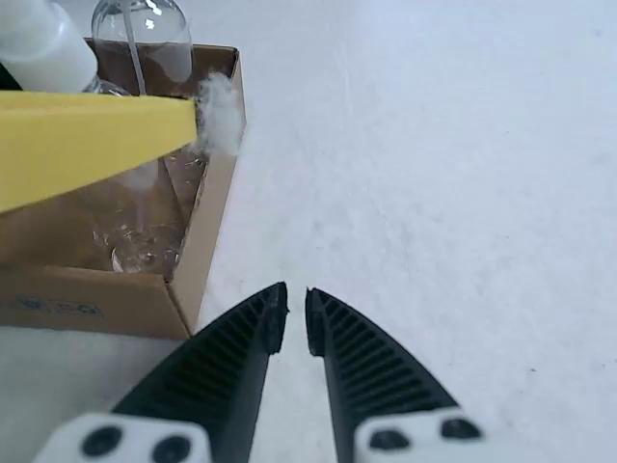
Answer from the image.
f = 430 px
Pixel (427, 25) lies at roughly 36.3 centimeters from the camera.
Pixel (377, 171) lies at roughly 26.3 centimeters from the camera.
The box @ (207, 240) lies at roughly 21.5 centimeters from the camera.
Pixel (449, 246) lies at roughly 23.3 centimeters from the camera.
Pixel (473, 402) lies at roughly 18.6 centimeters from the camera.
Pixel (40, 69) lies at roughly 12.7 centimeters from the camera.
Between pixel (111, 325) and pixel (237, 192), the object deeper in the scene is pixel (237, 192).
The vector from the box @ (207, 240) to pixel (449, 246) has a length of 12.6 centimeters.
